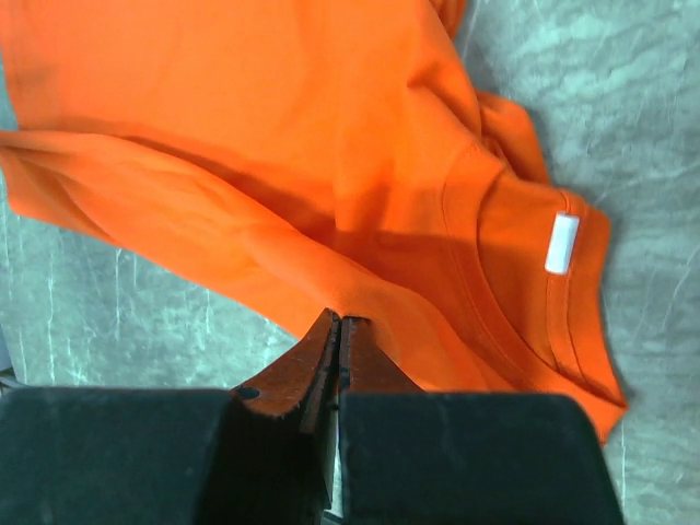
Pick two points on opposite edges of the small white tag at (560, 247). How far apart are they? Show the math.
Real size ~ 2.6 cm
Opposite edges: (555, 272), (568, 215)
Size in pixels = sqrt((568 - 555)**2 + (272 - 215)**2) = 58 px
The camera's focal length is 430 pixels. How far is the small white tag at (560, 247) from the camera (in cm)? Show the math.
Distance from the camera = focal length * real size / size in pixels = 430 * 2.6 / 58 = 19.3 cm
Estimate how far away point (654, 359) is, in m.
0.219
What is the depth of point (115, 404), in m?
0.033
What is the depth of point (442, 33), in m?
0.208
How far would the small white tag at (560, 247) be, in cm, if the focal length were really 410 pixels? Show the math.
Distance from the camera = focal length * real size / size in pixels = 410 * 2.6 / 58 = 18.4 cm
